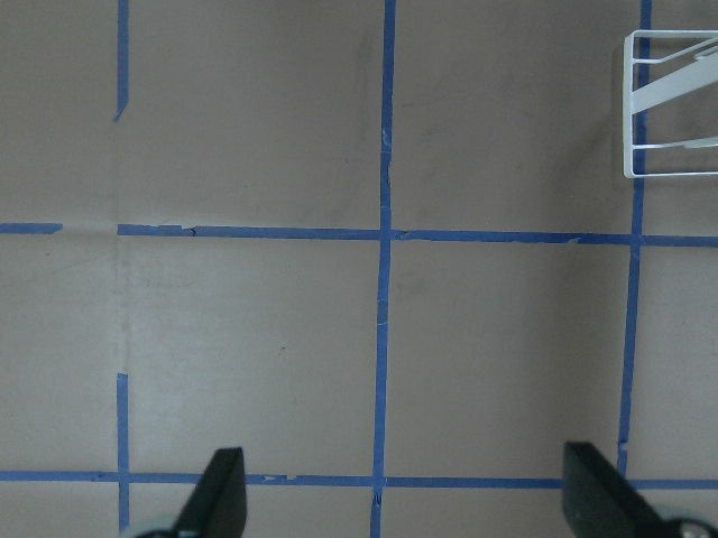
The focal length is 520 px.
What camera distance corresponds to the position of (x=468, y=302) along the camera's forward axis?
0.489 metres

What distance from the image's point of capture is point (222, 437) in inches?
19.44

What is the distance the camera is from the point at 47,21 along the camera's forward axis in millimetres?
465

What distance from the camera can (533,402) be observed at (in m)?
0.496

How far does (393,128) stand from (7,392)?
0.440 meters

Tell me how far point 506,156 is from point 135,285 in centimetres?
36.5

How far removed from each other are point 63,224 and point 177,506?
0.287 metres

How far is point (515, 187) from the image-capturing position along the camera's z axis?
48.2 cm

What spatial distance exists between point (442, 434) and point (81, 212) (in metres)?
0.397

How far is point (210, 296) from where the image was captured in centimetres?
48.4

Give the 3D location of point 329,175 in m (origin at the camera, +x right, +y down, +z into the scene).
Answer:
(-0.033, -0.083, 0.478)

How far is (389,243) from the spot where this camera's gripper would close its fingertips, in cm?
33.4

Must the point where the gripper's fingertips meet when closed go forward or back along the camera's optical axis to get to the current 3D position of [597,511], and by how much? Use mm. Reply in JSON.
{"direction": "back", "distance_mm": 36}

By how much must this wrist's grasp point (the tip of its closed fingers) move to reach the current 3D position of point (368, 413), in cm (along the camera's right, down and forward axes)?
(-0.8, 8.1, 33.5)

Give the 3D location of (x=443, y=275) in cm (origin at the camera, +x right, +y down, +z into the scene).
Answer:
(7.3, 0.9, 48.7)

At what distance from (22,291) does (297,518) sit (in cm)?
33.6

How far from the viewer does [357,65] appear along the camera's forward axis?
472 millimetres

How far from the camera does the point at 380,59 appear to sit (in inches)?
18.58

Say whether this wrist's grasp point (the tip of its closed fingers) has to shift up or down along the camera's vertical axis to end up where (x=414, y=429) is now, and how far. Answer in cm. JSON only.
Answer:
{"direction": "down", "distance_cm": 9.7}

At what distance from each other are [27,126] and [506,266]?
1.508ft

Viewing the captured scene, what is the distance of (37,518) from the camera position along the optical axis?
1.628 ft

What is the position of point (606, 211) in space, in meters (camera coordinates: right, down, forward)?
(0.225, -0.051, 0.485)

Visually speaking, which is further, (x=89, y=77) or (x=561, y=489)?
(x=561, y=489)
